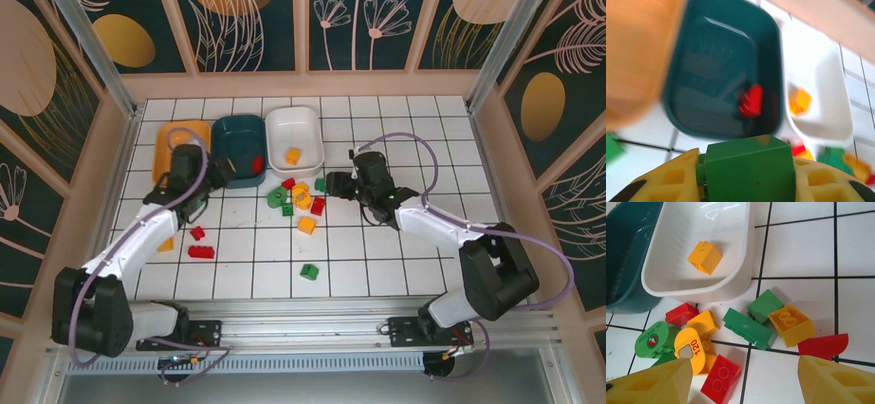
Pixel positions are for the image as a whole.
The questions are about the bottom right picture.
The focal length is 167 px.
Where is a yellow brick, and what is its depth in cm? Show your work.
Position in the image: (704, 256)
Edge pixels: (695, 249), (717, 264)
Span in pixels = sqrt((717 - 695)**2 + (264 - 249)**2) = 27 px
True span ~ 4.3 cm
Depth = focal length * true span / span in pixels = 167 * 4.3 / 27 = 26.6 cm
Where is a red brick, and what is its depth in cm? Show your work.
Position in the image: (720, 378)
Edge pixels: (708, 374), (734, 387)
Span in pixels = sqrt((734 - 708)**2 + (387 - 374)**2) = 29 px
True span ~ 3.5 cm
Depth = focal length * true span / span in pixels = 167 * 3.5 / 29 = 20.2 cm
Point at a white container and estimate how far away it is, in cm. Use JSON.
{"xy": [711, 227], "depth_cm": 32.0}
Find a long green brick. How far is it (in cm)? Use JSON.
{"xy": [747, 328], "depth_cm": 19.4}
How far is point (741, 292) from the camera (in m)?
0.24
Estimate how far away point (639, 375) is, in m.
0.07
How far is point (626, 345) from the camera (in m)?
0.29
